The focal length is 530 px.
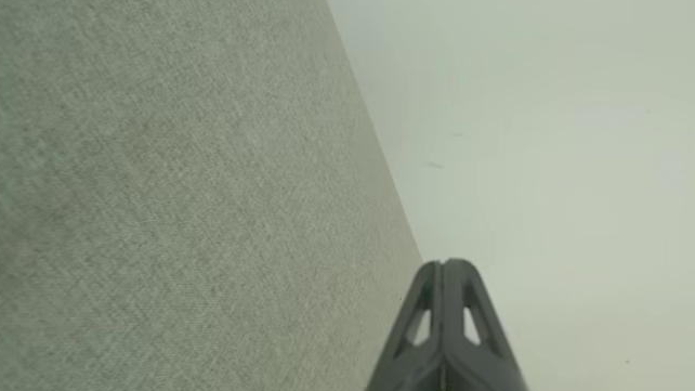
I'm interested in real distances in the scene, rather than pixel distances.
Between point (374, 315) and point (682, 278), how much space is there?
17.70 inches

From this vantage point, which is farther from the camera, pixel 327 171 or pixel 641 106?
pixel 641 106

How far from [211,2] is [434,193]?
41.4 centimetres

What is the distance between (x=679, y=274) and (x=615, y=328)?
0.380 feet

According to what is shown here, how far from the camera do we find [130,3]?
21.0cm

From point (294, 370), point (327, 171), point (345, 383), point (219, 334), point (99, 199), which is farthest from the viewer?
point (327, 171)

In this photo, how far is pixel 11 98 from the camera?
158 millimetres

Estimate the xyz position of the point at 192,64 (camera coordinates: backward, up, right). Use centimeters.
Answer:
(-23.9, 5.4, -6.4)

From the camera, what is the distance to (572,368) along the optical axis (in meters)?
0.707

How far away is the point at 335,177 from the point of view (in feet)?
1.244

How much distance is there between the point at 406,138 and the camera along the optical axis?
2.004ft

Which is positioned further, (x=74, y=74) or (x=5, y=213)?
(x=74, y=74)

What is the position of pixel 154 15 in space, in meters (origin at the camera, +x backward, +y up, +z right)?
(-0.222, 0.068, -0.073)

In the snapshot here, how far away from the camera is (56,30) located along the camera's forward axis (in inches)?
6.91

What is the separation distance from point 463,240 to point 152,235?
20.26 inches

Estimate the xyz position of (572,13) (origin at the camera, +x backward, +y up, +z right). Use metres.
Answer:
(-0.508, 0.182, 0.222)

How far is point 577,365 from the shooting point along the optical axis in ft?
2.296

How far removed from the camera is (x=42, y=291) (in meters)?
0.153

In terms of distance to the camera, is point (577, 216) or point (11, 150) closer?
point (11, 150)

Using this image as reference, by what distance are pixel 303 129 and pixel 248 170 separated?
89 millimetres

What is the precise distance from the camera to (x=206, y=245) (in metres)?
0.218

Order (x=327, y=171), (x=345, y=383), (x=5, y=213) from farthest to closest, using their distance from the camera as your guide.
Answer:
(x=327, y=171)
(x=345, y=383)
(x=5, y=213)

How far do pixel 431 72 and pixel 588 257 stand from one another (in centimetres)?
30.2
